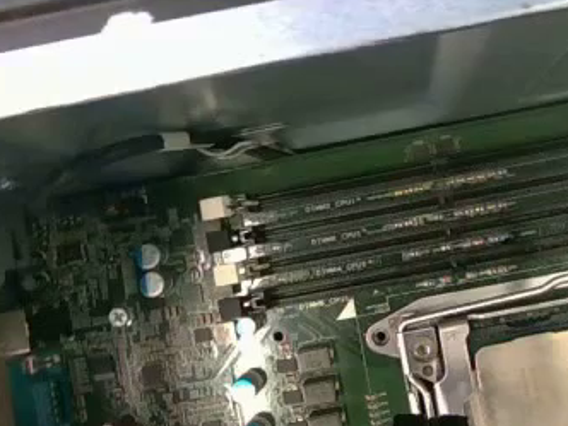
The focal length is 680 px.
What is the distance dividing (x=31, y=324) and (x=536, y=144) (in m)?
0.172

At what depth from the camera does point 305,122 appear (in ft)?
0.634

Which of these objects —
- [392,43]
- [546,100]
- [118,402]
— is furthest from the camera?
[118,402]

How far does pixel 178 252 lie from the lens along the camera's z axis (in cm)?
22.8

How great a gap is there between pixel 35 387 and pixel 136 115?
0.114 metres

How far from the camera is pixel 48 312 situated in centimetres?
23.4

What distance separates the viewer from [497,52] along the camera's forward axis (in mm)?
132

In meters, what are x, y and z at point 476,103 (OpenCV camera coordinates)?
(0.055, -0.032, 0.189)

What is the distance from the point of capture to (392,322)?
0.705ft

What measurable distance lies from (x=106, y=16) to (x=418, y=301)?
16.0 cm

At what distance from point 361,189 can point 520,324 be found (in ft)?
0.215

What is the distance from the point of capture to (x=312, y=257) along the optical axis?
0.719 feet

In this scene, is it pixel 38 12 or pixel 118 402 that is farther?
pixel 118 402

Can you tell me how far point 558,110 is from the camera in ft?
0.674

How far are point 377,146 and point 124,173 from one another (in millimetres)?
78

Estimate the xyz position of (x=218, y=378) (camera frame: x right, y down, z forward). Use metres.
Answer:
(-0.020, 0.053, 0.226)

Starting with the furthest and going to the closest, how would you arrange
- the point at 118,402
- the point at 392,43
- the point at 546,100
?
the point at 118,402 > the point at 546,100 > the point at 392,43

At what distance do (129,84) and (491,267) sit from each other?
0.161m

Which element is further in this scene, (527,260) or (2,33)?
(527,260)

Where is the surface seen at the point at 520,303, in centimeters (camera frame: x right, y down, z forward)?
(7.4, 2.8, 20.6)

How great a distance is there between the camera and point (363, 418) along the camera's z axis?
217 mm

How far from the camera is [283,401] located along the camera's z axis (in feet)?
0.726

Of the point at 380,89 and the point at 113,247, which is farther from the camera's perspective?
the point at 113,247
